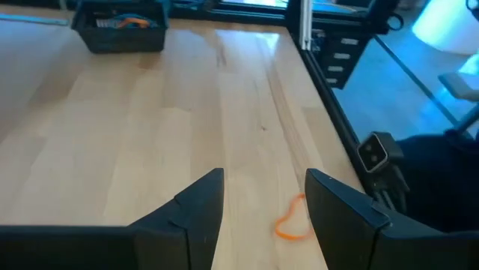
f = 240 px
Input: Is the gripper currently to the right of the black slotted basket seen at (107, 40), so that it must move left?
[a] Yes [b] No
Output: a
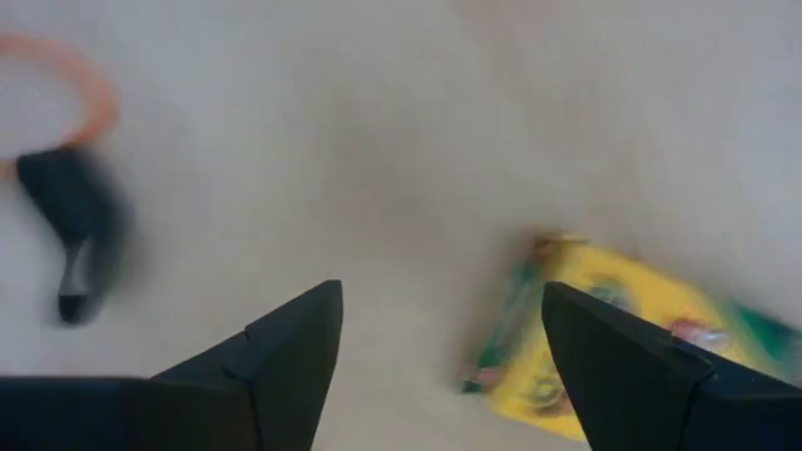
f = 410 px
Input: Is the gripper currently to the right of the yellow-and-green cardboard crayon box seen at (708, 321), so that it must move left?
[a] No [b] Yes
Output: a
